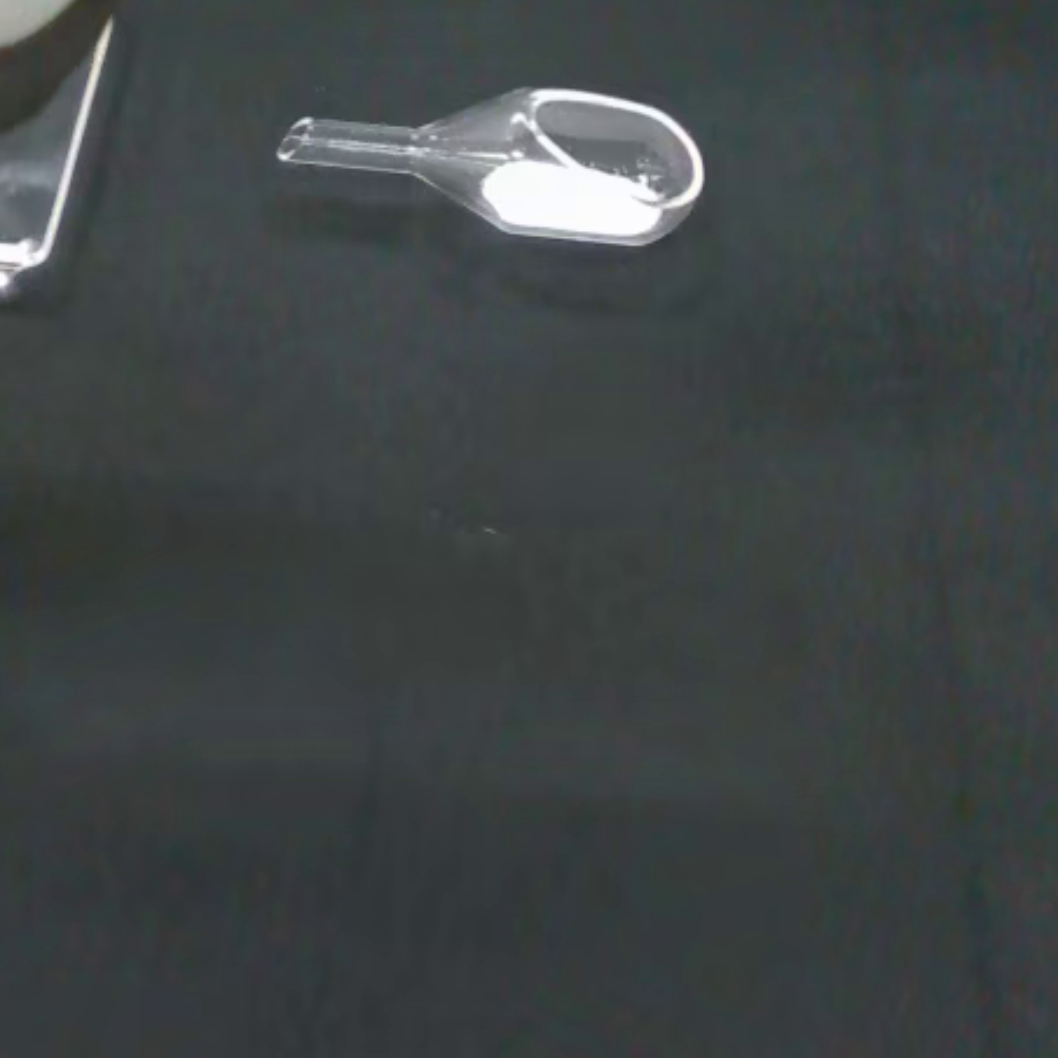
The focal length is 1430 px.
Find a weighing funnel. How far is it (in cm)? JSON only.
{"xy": [562, 165], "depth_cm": 35.8}
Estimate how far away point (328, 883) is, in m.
0.282
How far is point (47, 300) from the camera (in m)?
0.359
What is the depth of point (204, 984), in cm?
27.3
